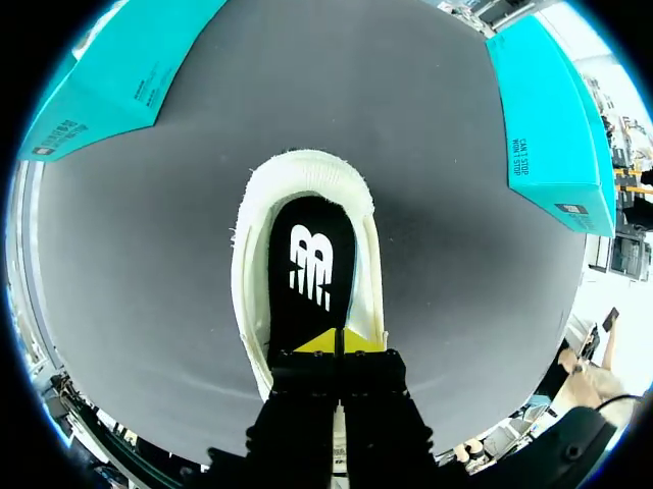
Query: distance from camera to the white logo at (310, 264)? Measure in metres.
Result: 0.140 m
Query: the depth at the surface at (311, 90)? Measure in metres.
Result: 0.154 m
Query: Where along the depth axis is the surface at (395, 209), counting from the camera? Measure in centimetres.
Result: 18.7 cm
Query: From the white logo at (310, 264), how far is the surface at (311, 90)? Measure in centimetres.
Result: 15.6 cm
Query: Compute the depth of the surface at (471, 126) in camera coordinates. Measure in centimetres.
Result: 18.7 cm
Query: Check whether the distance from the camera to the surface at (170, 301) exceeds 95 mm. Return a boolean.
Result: true
